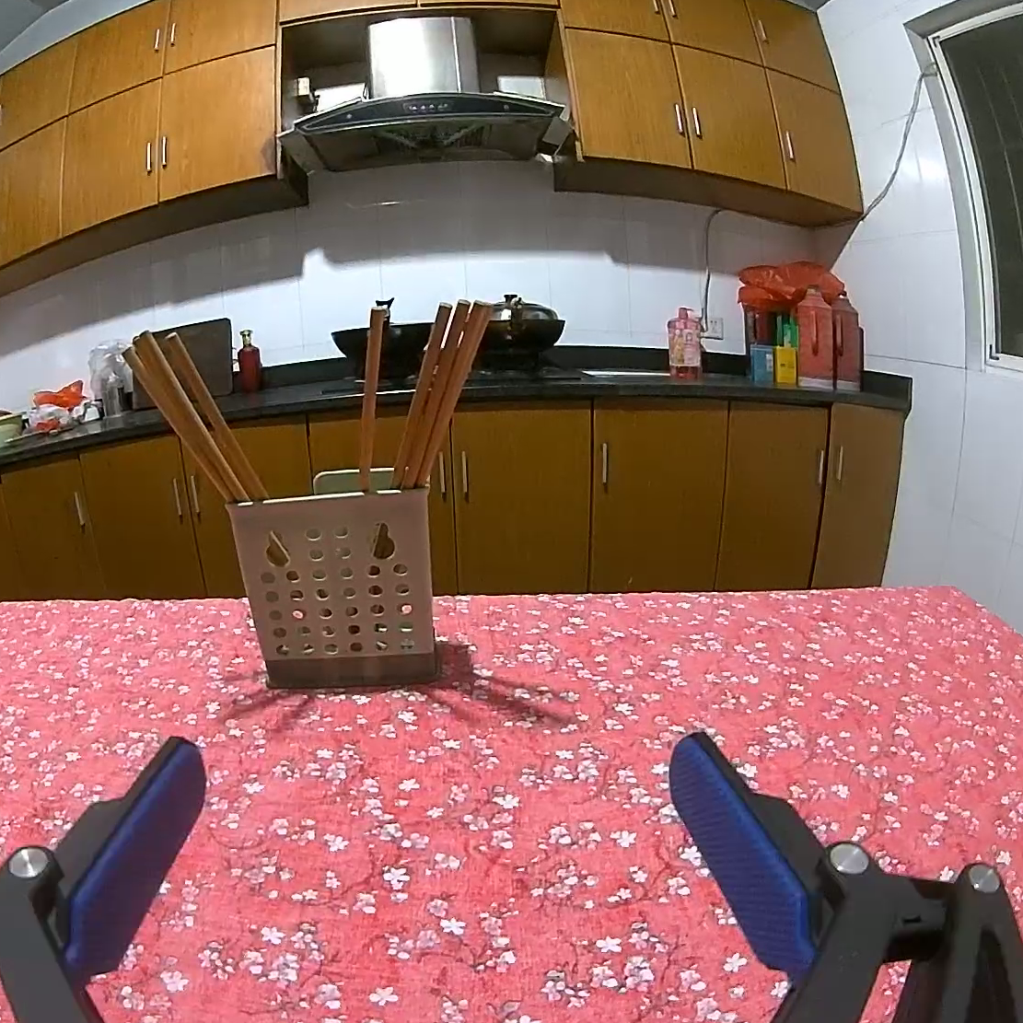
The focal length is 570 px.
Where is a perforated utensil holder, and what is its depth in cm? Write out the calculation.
Position in the image: (336, 573)
Endpoints: (247, 596), (432, 585)
Size in the image = √((432 − 247)² + (596 − 585)²) = 185 px
Actual size ≈ 13.0 cm
Depth = focal length × actual size ÷ size in the image = 570 × 13.0 ÷ 185 = 40.1 cm
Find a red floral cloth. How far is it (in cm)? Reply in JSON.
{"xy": [438, 935], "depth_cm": 21.6}
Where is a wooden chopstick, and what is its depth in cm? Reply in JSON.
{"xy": [188, 374], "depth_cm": 31.9}
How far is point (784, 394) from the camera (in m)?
1.391
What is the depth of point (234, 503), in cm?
35.2
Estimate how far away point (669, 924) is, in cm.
20.6
